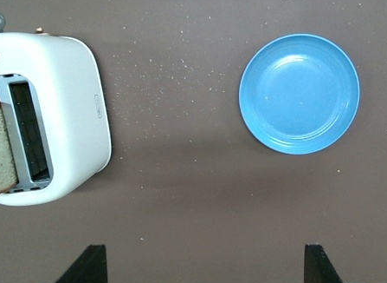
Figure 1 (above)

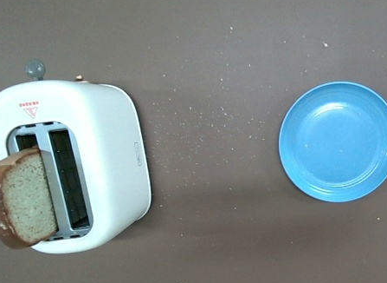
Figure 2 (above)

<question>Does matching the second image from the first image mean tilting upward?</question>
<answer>yes</answer>
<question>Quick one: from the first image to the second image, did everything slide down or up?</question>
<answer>down</answer>
